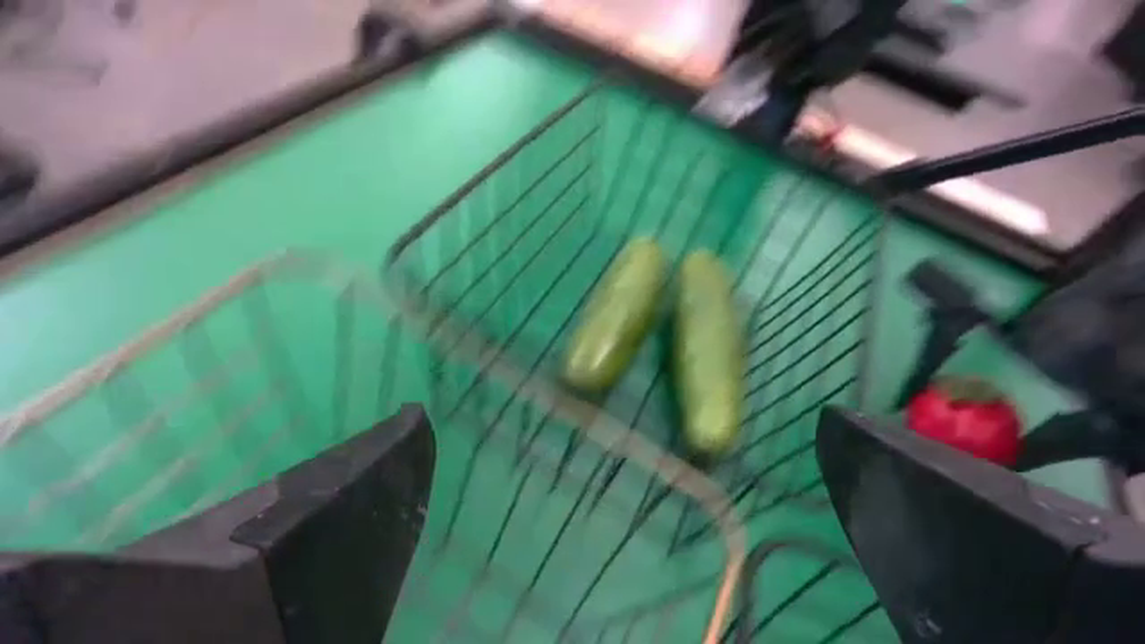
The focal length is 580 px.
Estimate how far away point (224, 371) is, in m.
0.333
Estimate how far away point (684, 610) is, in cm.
30.6
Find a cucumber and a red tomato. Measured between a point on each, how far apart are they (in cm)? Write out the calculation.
Cucumber: pixel (614, 328), depth ≈ 37.2 cm
Red tomato: pixel (959, 412), depth ≈ 37.6 cm
Offset across the image ≈ 23.3 cm
Depth offset = 37.6 − 37.2 = 0.4 cm
Total distance = √(offset across the image² + depth offset²) = √(23.3² + 0.4²) = 23.3 cm
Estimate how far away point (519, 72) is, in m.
0.648
